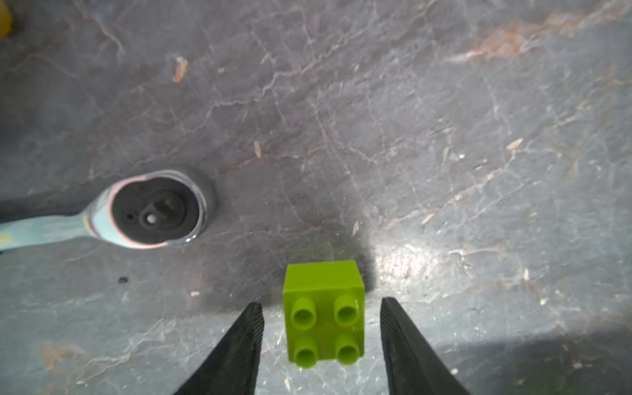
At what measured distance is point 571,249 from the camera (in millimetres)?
109

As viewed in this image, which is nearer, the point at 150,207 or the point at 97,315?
the point at 150,207

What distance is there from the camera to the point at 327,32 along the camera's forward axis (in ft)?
0.28

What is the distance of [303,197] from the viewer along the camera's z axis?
97 mm

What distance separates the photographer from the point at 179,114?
0.289 ft

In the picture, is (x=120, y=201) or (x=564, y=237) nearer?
(x=120, y=201)

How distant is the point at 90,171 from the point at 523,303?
0.21 metres

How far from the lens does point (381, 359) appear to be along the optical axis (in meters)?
0.12

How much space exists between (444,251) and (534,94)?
7.3 cm

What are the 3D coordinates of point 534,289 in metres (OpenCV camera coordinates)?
(0.109, 0.046, 0.112)

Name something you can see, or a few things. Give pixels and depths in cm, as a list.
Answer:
- lime brick [325,329]: 8.6 cm

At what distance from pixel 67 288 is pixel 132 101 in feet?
0.28

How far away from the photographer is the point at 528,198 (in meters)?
0.10

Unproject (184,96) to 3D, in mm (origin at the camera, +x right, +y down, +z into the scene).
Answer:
(-53, -35, 87)

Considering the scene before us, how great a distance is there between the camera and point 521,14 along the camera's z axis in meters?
0.09

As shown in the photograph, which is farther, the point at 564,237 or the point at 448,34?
the point at 564,237

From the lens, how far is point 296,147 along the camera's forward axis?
9.3cm

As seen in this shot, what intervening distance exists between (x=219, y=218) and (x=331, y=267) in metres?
0.05
